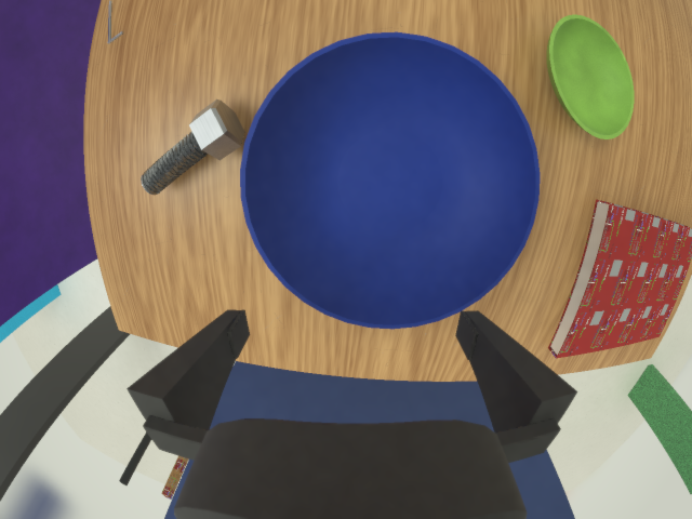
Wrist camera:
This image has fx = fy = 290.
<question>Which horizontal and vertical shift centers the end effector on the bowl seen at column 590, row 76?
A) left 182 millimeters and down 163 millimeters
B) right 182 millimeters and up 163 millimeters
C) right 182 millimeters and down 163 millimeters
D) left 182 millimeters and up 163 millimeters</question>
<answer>B) right 182 millimeters and up 163 millimeters</answer>
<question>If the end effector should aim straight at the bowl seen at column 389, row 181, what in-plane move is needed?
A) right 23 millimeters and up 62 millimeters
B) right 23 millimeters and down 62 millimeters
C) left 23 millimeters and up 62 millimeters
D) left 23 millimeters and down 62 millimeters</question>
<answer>A) right 23 millimeters and up 62 millimeters</answer>
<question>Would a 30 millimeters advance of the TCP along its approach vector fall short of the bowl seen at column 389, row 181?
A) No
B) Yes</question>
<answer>B) Yes</answer>
